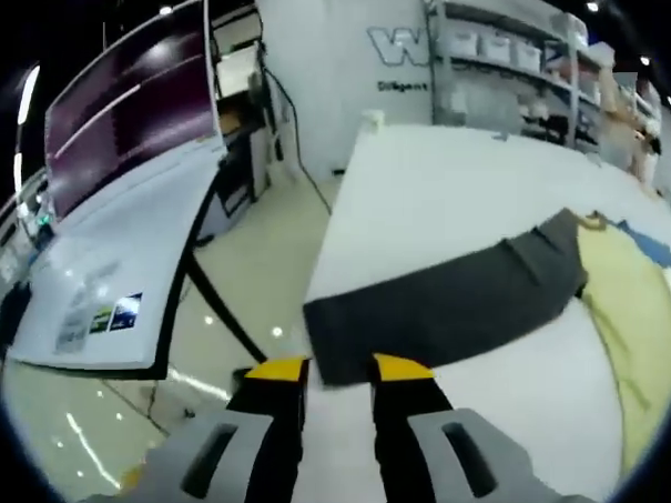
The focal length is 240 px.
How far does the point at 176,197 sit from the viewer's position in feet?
0.52

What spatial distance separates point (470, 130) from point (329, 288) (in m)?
0.94

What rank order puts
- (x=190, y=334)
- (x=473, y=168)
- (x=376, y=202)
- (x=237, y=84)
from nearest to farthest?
(x=376, y=202), (x=473, y=168), (x=190, y=334), (x=237, y=84)

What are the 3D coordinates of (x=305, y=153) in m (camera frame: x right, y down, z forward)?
(-0.321, -1.041, 2.364)

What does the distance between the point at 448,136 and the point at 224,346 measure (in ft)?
4.51

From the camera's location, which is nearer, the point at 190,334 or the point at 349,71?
the point at 190,334

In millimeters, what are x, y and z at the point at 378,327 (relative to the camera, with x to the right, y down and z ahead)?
(37, 64, 192)

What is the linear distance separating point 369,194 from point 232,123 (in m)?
1.87

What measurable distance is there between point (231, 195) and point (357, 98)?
1.63 meters

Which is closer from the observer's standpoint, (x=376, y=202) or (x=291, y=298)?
(x=376, y=202)

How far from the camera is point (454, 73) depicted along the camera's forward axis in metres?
1.73

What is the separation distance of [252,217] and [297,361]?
86.84 inches

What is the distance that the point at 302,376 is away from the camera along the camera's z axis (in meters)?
0.09

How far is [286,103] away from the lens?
78.05 inches

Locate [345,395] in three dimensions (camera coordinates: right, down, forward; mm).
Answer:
(7, 106, 151)

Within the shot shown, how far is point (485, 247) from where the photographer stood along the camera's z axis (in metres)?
0.25

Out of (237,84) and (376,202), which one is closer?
(376,202)

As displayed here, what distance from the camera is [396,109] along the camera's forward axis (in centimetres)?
214.8

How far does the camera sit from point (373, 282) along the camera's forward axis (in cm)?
23.4

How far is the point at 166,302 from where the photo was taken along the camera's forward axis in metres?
0.08

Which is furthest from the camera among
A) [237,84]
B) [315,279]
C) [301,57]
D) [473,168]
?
[237,84]

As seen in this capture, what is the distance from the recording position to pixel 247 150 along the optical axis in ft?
6.35

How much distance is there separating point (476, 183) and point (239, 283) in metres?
1.45
